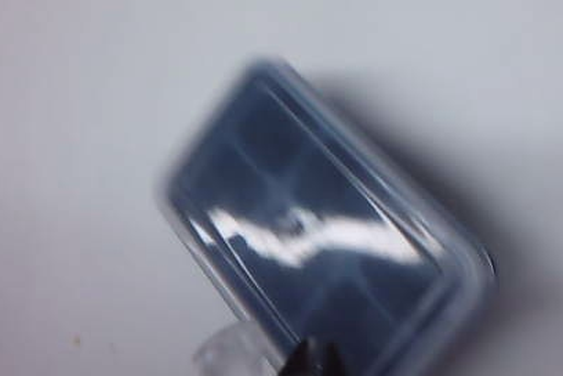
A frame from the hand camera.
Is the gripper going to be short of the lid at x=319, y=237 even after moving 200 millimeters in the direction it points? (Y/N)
N.
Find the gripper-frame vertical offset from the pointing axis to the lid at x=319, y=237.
51 millimeters down.
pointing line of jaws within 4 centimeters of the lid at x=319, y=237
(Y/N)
N.
